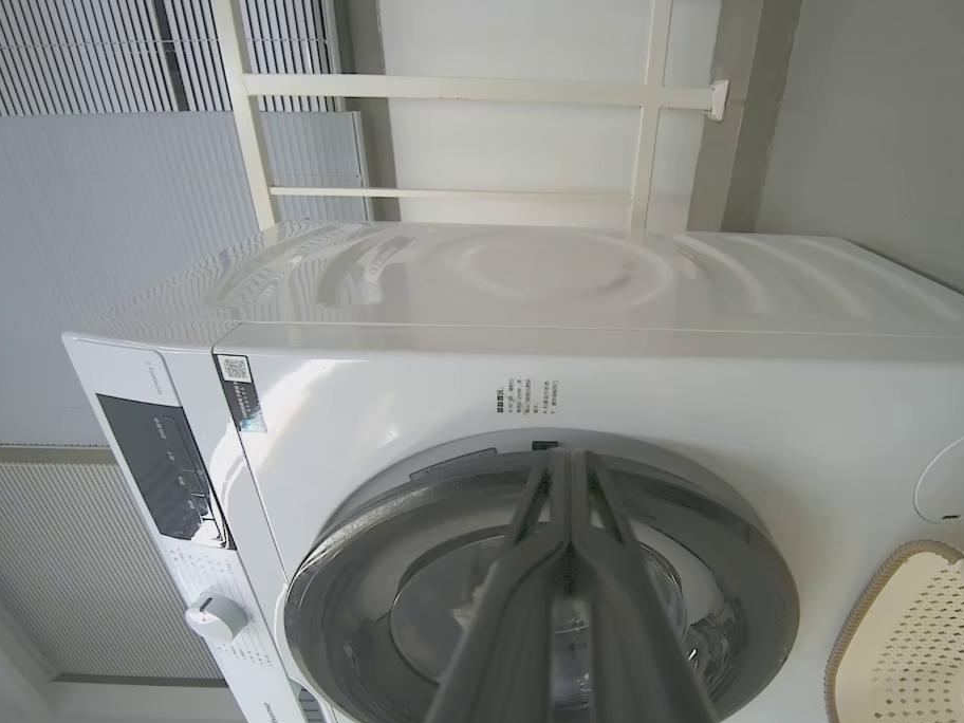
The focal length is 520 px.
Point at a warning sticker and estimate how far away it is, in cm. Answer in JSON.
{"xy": [529, 394], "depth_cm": 38.5}
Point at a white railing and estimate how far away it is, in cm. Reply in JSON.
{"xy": [646, 96], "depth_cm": 97.4}
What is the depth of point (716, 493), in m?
0.387
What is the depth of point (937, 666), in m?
0.517
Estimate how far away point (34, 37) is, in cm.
100.6
